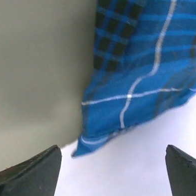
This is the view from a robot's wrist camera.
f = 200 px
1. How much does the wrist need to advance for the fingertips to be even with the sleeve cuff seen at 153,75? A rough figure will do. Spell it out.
forty-four millimetres
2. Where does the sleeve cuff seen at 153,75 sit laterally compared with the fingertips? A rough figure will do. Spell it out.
right thirty-one millimetres
